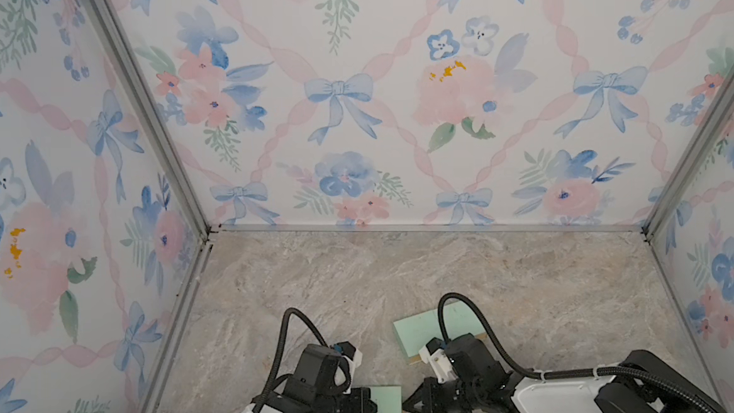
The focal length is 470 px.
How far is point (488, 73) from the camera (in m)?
0.955
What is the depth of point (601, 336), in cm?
103.3
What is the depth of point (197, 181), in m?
1.153
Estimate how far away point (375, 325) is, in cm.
105.1
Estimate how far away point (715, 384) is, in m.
1.014
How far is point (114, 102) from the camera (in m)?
0.903
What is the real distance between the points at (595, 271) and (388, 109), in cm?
62.7
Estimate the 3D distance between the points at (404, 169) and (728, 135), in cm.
70.1
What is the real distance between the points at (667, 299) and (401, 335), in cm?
63.7
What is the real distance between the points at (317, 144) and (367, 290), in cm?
35.6
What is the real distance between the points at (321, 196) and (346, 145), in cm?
16.6
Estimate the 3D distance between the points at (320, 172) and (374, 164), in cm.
13.6
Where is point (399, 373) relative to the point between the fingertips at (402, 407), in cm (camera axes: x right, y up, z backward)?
-0.7, 5.0, -7.4
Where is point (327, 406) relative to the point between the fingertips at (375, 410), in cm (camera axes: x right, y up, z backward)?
-7.0, 4.3, 13.3
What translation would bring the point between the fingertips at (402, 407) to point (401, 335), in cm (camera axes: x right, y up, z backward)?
-0.2, 12.4, -9.8
